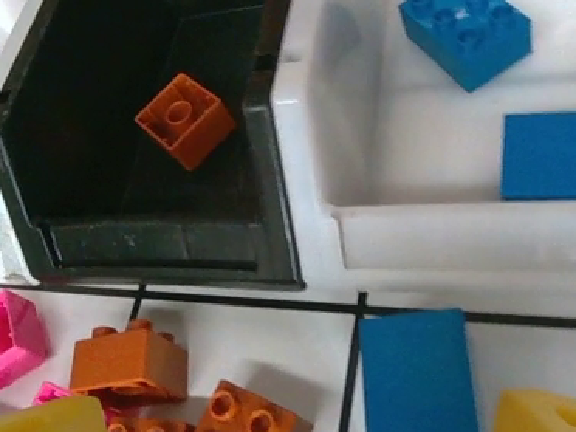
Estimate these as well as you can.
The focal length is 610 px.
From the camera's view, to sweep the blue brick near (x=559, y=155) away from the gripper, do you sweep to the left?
No
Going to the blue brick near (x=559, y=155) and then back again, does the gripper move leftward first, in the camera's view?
No
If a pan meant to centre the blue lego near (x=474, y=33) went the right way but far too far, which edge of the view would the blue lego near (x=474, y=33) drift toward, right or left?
Left
